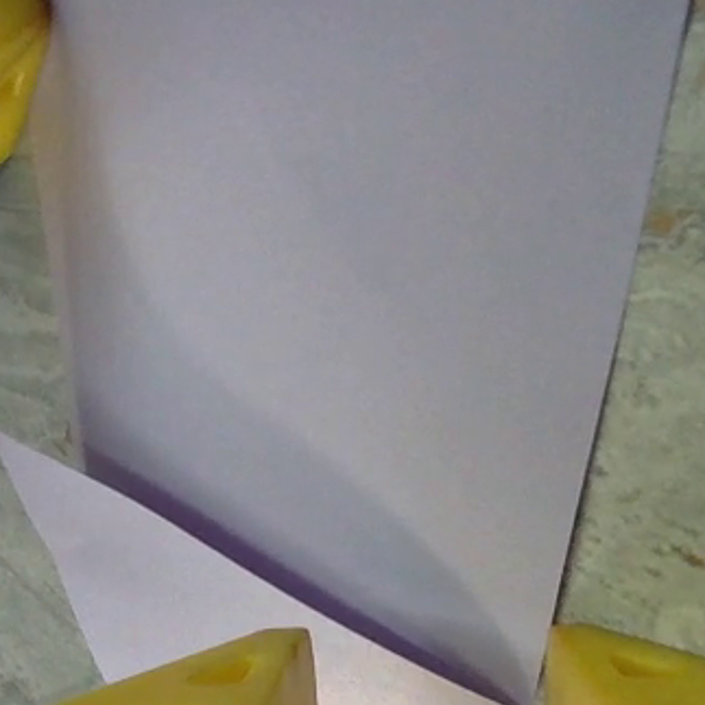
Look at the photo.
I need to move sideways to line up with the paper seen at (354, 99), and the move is 0.8 centimetres to the left.
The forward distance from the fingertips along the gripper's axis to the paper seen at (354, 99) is 1.4 centimetres.
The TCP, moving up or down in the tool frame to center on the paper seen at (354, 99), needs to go 5.8 centimetres up.
